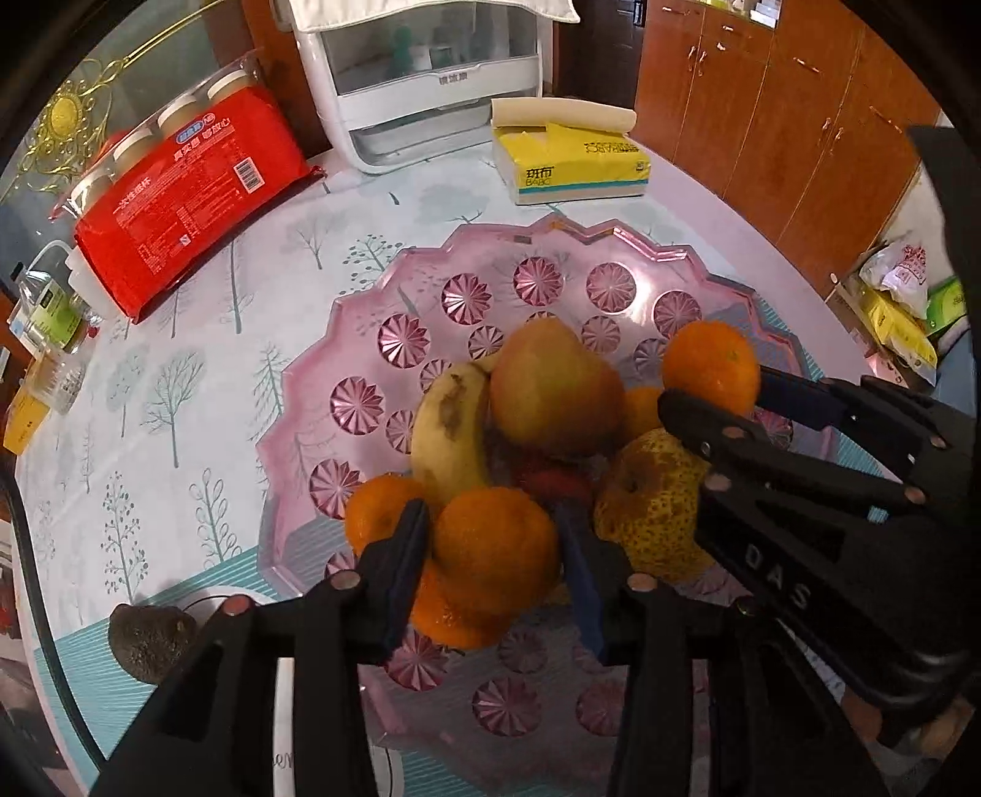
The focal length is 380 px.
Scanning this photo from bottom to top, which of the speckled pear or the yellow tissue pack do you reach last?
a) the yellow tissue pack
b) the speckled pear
a

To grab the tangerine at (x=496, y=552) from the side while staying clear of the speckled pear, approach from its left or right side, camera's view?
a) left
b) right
a

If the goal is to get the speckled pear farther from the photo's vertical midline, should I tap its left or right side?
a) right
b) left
b

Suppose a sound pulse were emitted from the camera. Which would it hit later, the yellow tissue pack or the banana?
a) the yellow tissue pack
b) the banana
a

